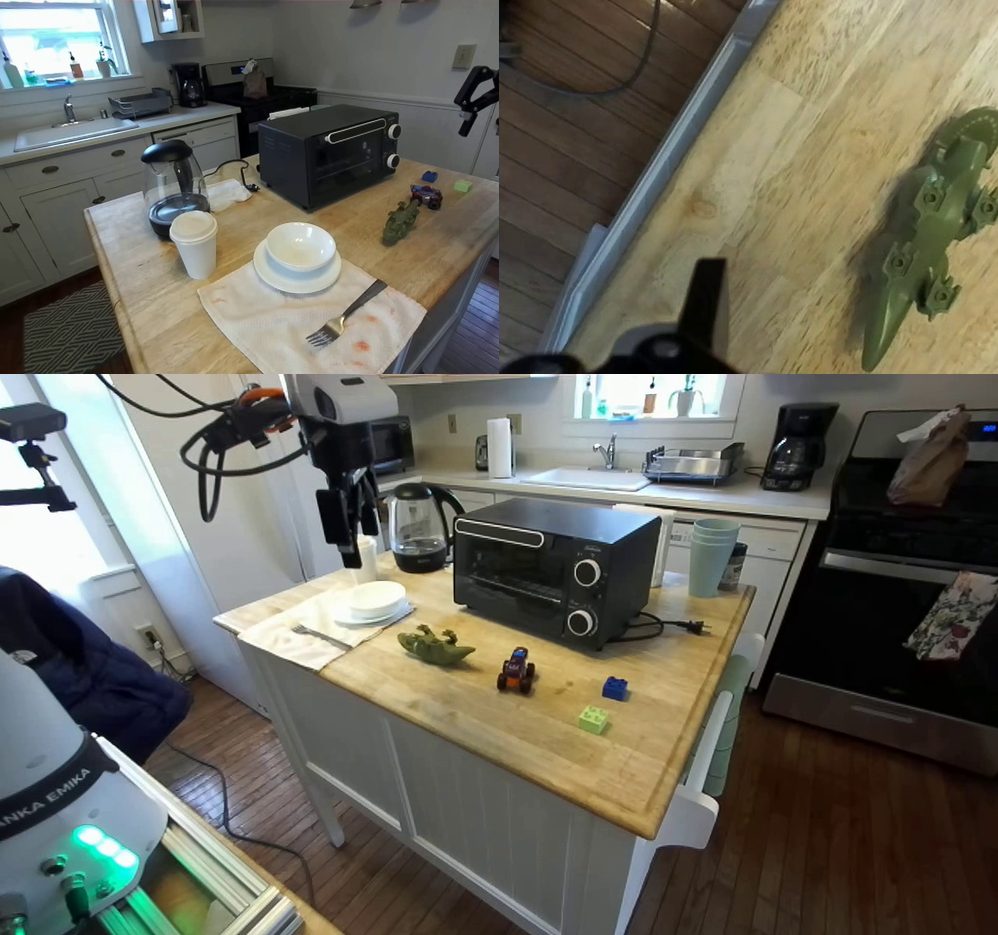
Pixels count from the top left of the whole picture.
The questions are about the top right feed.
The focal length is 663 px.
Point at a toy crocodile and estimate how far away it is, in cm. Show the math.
Location: (928, 241)
Edges: (861, 368), (996, 110)
Size in the image = √((996 - 861)² + (368 - 110)²) = 291 px
Actual size ≈ 16.7 cm
Depth = focal length · actual size / size in the image = 663 · 16.7 / 291 = 38.0 cm
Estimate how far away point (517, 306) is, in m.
1.362
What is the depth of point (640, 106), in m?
1.280
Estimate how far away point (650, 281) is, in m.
0.402
